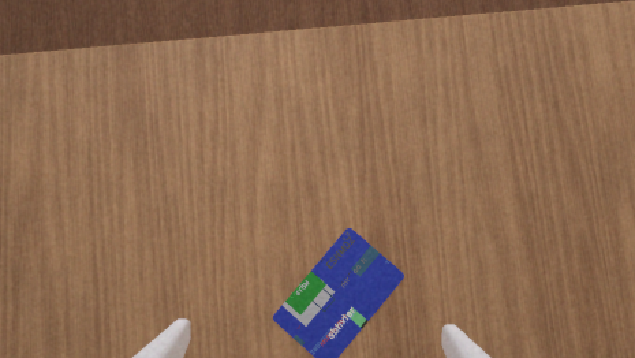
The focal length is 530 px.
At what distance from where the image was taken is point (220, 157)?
0.397m

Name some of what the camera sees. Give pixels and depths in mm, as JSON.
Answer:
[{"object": "card", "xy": [337, 297], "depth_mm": 386}]

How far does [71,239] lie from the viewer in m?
0.393

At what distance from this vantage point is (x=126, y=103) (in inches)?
15.81

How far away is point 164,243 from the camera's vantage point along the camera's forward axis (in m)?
0.392

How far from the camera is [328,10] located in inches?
40.68

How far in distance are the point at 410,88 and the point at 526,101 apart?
87 mm

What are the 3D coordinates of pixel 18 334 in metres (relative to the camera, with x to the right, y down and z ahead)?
(-0.215, 0.111, 0.388)

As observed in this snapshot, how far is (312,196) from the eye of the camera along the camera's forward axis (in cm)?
39.4

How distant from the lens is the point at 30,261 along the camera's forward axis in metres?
0.393

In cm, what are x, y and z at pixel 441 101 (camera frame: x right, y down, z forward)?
(9.4, -5.8, 39.8)

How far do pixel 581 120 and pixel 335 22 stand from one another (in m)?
0.707

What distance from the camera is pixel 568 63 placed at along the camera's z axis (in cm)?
39.9
